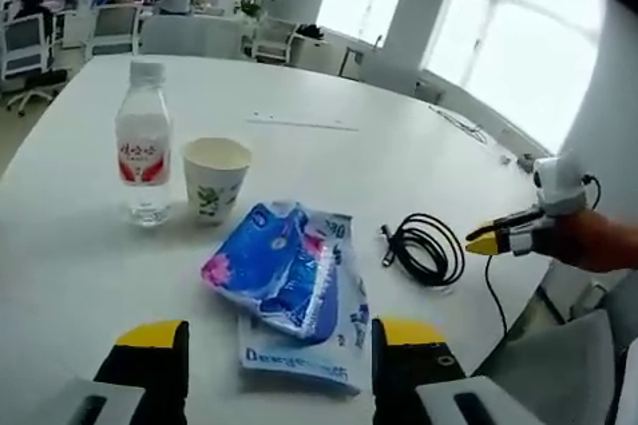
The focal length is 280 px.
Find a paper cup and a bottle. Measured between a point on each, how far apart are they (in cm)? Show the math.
Paper cup: at (221, 154), depth ≈ 30.1 cm
Bottle: at (143, 124), depth ≈ 21.3 cm
Difference across the image ≈ 5.3 cm
Depth difference = 30.1 - 21.3 = 8.8 cm
Total distance = sqrt(difference across the image^2 + depth difference^2) = sqrt(5.3^2 + 8.8^2) = 10.3 cm
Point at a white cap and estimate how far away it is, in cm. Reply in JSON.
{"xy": [143, 71], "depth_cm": 19.3}
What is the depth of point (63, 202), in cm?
27.0
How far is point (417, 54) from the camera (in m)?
2.547
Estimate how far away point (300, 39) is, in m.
3.042
